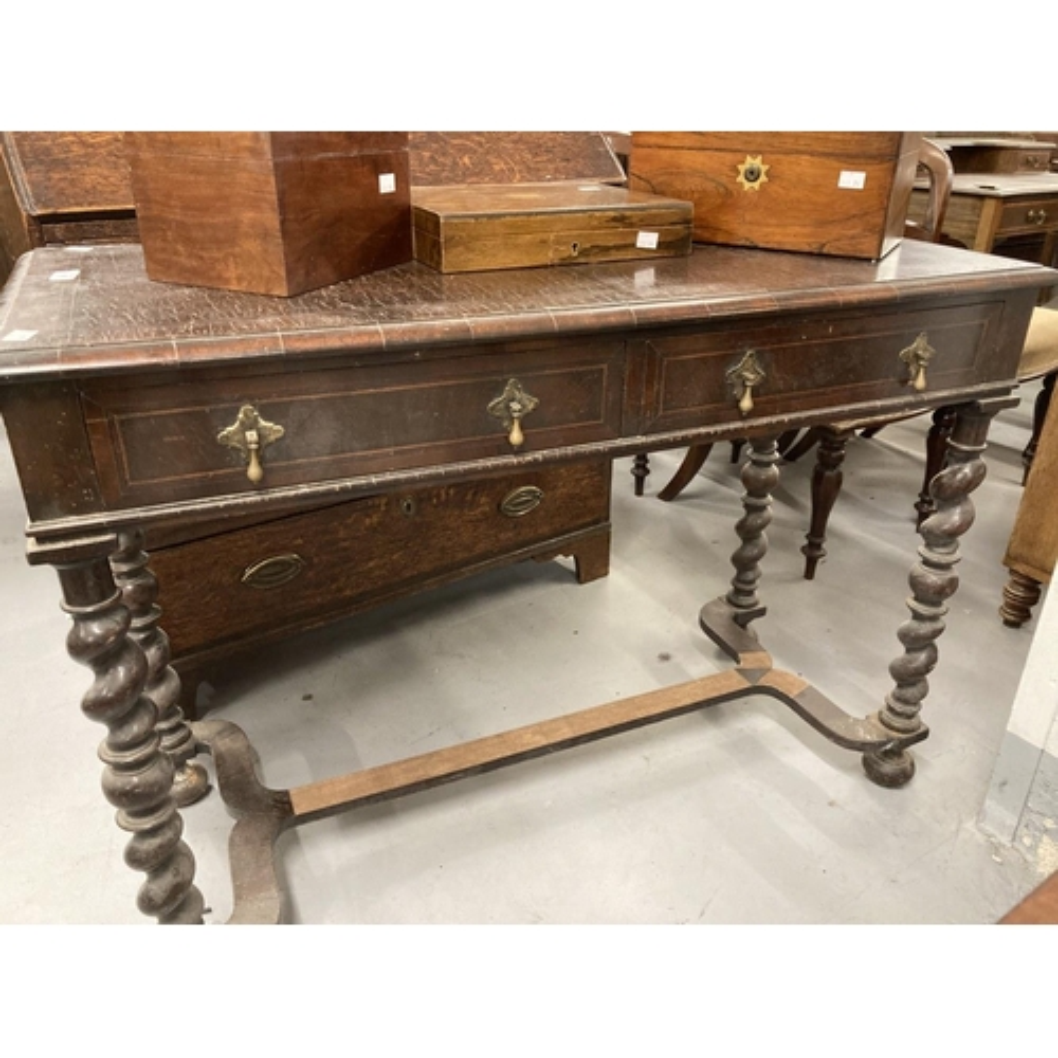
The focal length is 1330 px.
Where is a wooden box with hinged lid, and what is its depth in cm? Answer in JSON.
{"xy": [786, 187], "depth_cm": 148.8}
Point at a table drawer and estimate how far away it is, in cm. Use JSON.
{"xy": [345, 417], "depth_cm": 123.2}
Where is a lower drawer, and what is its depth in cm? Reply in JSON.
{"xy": [369, 557], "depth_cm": 192.2}
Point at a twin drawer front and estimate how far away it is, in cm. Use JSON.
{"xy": [515, 398], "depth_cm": 127.9}
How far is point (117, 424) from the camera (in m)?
1.163
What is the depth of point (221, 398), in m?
1.187
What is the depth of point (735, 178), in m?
1.508
